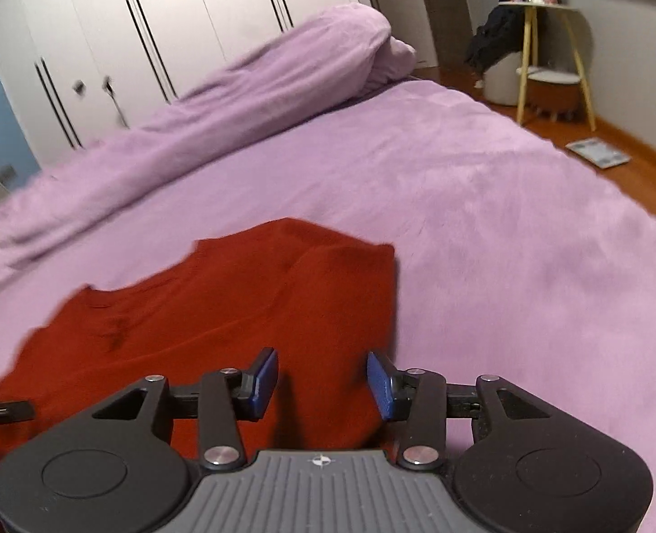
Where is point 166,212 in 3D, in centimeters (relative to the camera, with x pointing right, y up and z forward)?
(-25.5, 8.6, 48.8)

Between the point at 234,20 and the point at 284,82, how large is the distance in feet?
4.848

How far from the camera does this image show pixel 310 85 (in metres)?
0.586

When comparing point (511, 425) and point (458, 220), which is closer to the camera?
point (511, 425)

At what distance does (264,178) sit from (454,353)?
35.9cm

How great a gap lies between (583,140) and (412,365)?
1.818 m

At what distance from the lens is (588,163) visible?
113.4cm

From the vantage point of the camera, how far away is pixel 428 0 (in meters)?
2.580

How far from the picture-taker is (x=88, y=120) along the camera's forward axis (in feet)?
5.509

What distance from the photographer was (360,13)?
639mm

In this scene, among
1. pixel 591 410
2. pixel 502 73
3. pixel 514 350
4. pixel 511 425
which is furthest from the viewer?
pixel 502 73

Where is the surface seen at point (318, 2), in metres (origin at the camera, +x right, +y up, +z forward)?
(-0.046, 1.521, 1.505)

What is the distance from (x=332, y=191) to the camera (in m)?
0.352

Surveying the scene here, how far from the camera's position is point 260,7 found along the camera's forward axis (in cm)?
148.9

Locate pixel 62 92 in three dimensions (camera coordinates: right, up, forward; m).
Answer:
(-1.759, 1.185, 1.502)

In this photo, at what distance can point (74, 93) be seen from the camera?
5.043 ft

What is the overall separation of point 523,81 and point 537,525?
6.346 feet

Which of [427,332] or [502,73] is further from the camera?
[502,73]

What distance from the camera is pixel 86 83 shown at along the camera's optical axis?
4.997 feet

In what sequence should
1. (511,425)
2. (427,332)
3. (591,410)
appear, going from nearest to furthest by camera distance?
(511,425), (591,410), (427,332)

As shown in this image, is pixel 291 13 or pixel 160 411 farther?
pixel 291 13

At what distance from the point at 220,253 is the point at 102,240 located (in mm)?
367

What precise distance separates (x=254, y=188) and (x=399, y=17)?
355.3 centimetres
